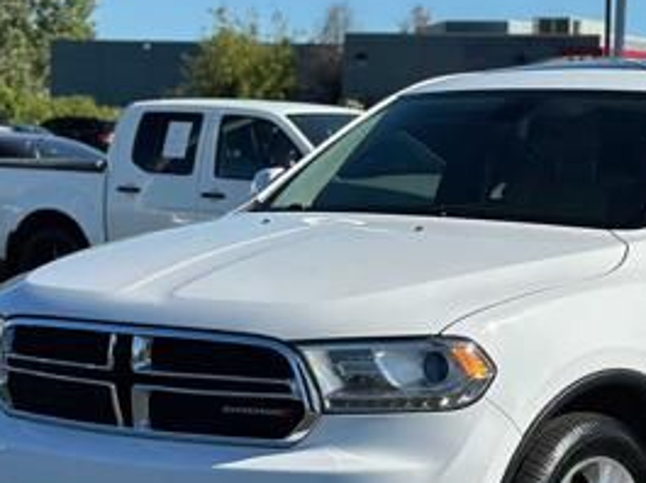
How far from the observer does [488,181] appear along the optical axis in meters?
5.86

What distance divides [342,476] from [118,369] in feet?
2.35

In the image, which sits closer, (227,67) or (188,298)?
(188,298)

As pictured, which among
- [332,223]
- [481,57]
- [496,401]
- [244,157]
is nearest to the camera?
[496,401]

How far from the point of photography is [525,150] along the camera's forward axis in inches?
232

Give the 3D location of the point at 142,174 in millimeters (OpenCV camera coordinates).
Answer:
(-1444, -536, 14711)

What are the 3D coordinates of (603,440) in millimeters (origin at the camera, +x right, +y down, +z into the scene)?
(754, 535, 4792)

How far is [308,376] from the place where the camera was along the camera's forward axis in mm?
4495

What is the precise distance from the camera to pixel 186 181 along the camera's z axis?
14344 millimetres

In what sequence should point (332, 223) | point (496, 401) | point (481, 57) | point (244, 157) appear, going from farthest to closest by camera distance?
point (481, 57) > point (244, 157) > point (332, 223) > point (496, 401)

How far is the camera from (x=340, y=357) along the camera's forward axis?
4510 mm

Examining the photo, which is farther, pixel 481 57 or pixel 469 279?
pixel 481 57

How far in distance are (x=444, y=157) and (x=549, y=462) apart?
170 centimetres

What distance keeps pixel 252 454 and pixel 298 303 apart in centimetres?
41

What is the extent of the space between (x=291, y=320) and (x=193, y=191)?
980cm

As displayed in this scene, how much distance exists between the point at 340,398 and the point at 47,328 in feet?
3.03

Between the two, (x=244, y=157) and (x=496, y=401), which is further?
(x=244, y=157)

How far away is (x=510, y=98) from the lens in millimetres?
6162

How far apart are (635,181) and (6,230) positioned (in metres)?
11.2

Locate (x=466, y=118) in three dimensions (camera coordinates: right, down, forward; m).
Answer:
(0.50, -0.42, 6.20)

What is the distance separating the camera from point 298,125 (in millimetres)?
14016

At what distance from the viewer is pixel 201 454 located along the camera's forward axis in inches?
179

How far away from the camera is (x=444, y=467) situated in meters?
4.42
